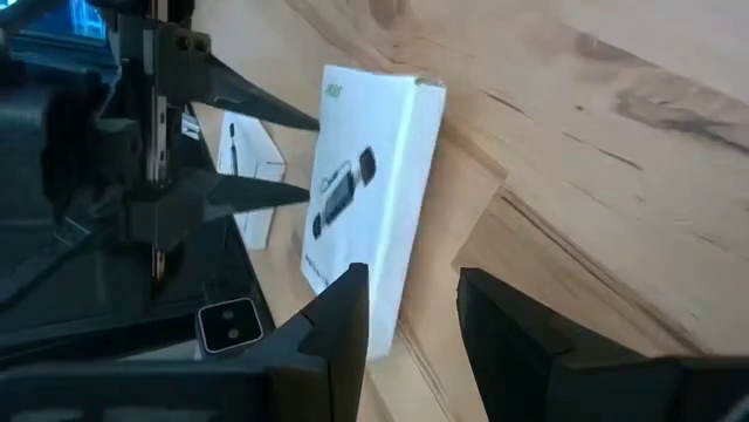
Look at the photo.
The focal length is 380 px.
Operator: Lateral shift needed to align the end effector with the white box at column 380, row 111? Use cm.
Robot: 1.1 cm to the left
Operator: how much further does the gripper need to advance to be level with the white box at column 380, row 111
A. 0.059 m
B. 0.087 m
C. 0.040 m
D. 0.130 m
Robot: A
